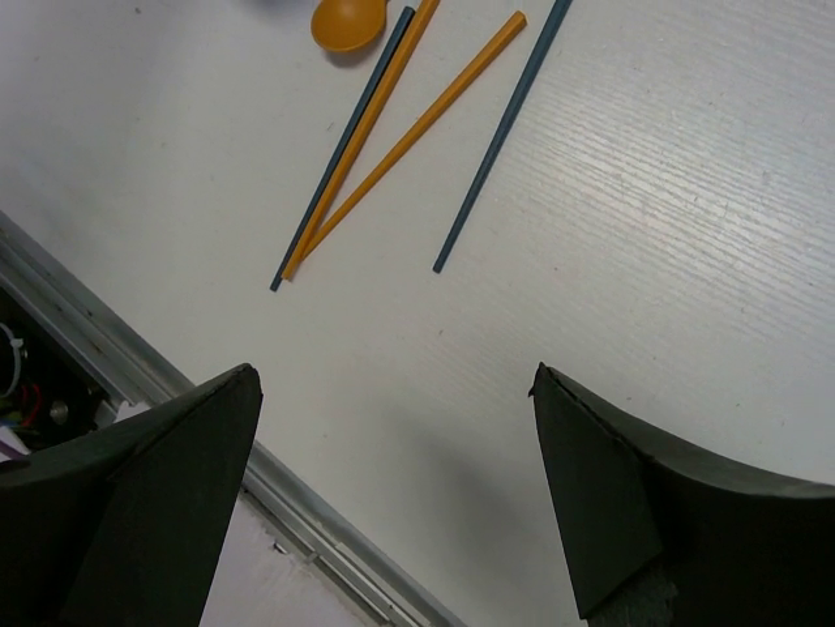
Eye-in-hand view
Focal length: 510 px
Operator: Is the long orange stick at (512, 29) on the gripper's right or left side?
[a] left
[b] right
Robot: [b] right
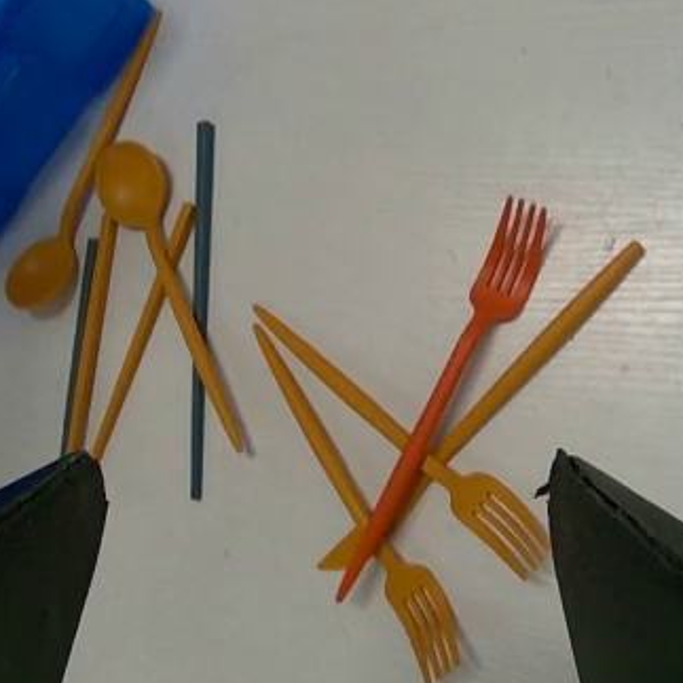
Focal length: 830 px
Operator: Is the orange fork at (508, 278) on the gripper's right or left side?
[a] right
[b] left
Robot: [a] right
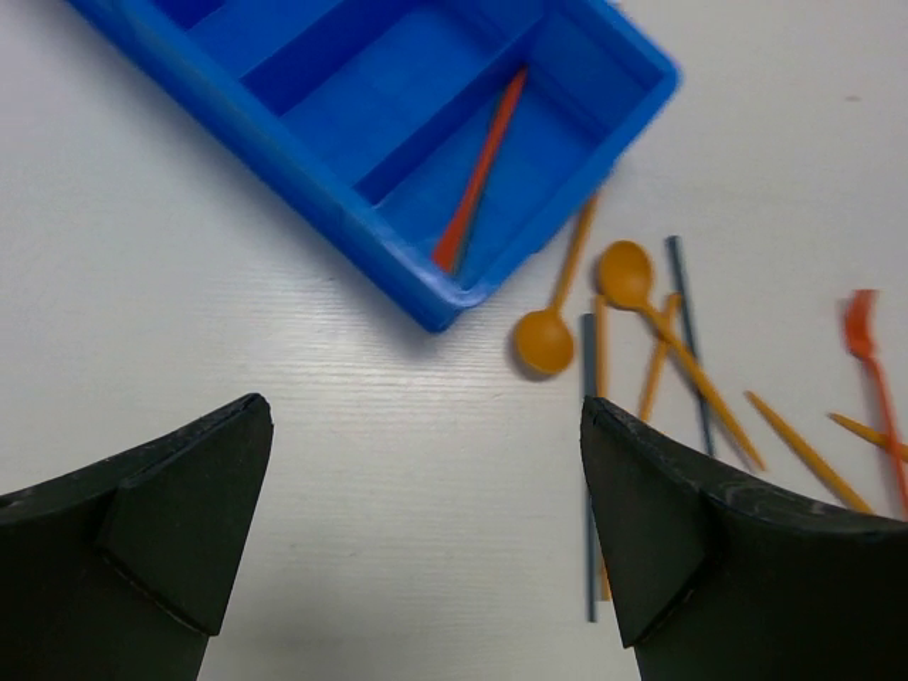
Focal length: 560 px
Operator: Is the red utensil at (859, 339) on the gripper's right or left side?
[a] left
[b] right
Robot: [b] right
